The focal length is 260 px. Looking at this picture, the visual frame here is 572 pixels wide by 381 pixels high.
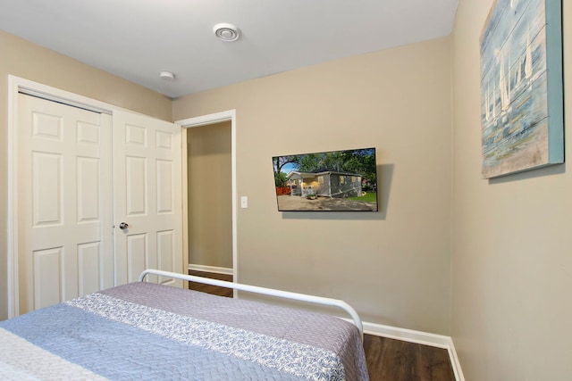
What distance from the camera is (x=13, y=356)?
3.00 ft

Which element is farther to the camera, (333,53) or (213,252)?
(213,252)

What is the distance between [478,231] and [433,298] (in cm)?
102

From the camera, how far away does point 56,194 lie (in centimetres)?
210

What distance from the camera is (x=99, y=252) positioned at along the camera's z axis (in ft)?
7.82

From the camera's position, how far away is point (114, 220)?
2.43m

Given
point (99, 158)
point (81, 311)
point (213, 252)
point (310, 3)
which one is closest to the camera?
point (81, 311)

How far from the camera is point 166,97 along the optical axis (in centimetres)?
307

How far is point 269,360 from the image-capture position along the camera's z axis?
0.90 m

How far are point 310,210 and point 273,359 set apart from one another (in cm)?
148

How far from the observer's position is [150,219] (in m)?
2.70

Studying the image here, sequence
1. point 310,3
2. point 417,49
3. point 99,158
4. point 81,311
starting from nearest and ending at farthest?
point 81,311 → point 310,3 → point 417,49 → point 99,158

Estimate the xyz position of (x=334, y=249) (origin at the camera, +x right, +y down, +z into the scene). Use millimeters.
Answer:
(433, 524, 2270)

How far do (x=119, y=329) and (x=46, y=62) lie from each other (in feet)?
7.33

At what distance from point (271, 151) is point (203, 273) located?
259cm

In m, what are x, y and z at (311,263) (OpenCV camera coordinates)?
(0.23, 0.68, 2.36)

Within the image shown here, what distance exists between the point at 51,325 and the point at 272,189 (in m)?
1.78

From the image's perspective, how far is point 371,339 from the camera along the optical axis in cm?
208

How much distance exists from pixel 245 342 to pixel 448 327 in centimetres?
174

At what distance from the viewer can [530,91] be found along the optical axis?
0.63 metres

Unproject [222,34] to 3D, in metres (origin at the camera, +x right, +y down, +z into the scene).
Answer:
(-0.46, -1.15, 1.88)

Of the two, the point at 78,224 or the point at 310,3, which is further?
the point at 78,224
